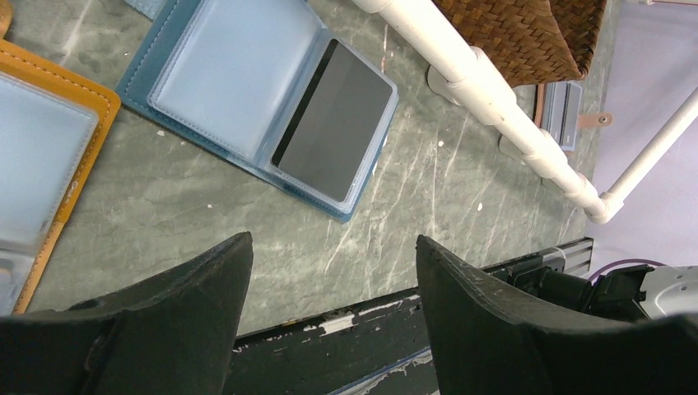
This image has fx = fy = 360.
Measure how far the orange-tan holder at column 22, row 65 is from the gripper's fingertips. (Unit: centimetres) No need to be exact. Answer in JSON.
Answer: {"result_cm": 13}
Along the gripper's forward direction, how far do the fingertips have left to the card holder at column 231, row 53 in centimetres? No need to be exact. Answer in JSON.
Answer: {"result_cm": 9}
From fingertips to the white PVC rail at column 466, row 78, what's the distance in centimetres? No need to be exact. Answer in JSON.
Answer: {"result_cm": 16}
